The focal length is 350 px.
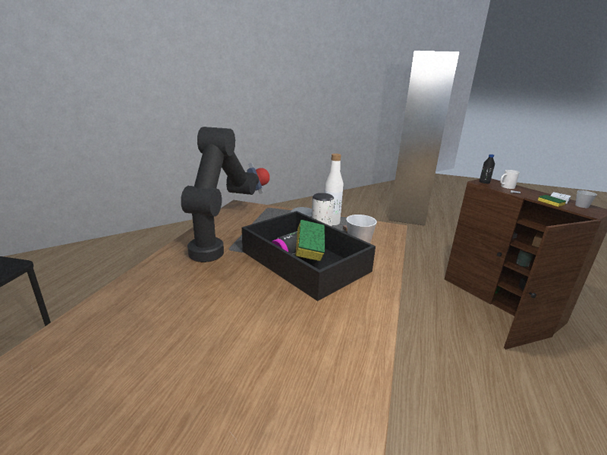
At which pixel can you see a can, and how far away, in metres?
[322, 208], 1.059 metres

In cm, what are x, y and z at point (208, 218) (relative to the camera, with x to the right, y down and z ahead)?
(-24.4, -2.2, 90.3)

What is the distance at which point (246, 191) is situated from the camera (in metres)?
1.133

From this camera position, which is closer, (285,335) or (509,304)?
(285,335)

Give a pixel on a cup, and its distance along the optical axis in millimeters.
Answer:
(361, 230), 985 millimeters

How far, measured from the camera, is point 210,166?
90.3cm

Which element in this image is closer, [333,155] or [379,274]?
[379,274]

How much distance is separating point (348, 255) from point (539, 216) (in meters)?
1.778

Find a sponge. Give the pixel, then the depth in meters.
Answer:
(310, 240), 0.892 meters

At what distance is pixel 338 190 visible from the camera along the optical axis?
1.132 metres

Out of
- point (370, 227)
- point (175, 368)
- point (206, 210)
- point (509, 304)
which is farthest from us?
point (509, 304)

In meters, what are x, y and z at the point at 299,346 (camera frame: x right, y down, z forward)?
(-0.008, 0.223, 0.663)

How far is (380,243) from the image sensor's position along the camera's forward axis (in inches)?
42.26

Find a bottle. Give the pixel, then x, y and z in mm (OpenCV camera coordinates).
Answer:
(335, 186), at (103, -129, 1125)

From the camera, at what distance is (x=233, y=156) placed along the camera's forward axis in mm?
1002

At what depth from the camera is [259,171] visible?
4.377 feet

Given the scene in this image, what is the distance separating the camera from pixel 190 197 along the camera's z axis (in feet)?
2.862

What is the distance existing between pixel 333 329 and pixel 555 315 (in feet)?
6.000

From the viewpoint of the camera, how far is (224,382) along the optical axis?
58.1 cm

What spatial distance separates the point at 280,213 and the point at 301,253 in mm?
401

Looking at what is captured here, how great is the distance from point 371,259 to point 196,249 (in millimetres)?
452
